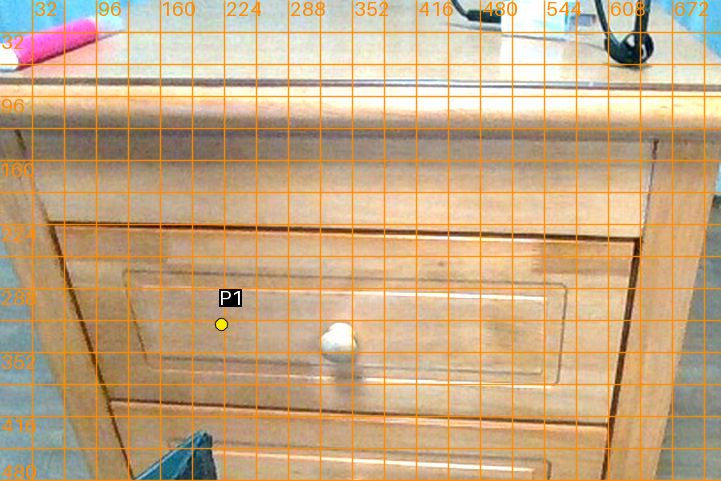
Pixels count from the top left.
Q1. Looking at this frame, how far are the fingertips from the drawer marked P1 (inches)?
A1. 16.1

